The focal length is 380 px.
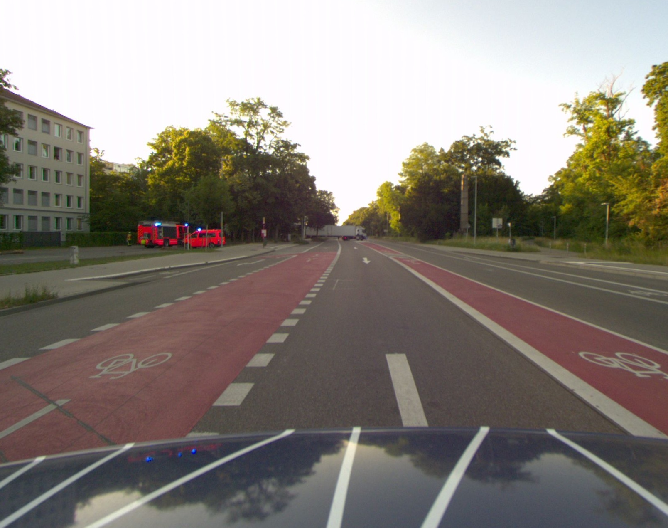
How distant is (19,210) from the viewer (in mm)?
48877

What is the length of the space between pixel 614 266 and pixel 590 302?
42.0 ft

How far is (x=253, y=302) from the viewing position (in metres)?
9.70

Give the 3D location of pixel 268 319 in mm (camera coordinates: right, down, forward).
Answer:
(-1258, 1087, 7669)

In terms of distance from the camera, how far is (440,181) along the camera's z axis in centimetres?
6579

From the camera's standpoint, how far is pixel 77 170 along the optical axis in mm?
56515

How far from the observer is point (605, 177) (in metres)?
32.9

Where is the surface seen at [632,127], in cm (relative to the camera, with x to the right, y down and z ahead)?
(4239, -1928, 4973)

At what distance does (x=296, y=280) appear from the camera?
45.4 feet

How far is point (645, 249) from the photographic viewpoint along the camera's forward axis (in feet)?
79.4

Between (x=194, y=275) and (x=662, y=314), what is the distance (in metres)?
16.1

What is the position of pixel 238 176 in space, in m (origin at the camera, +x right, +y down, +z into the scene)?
(-12.60, -11.81, 50.74)

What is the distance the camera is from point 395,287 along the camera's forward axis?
1168 cm

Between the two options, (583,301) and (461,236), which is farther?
(461,236)

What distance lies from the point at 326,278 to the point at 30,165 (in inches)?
2120

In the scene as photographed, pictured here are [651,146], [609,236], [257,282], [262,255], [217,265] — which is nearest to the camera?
[257,282]

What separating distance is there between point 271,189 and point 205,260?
31.0 meters

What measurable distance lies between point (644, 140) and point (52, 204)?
264ft

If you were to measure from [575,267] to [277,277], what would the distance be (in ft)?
51.4

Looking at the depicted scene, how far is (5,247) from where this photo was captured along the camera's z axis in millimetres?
38002

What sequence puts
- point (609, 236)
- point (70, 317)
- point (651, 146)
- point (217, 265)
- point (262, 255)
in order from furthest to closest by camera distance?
point (651, 146)
point (609, 236)
point (262, 255)
point (217, 265)
point (70, 317)

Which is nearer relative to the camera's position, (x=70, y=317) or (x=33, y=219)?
(x=70, y=317)

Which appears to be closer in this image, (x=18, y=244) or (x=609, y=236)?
(x=609, y=236)
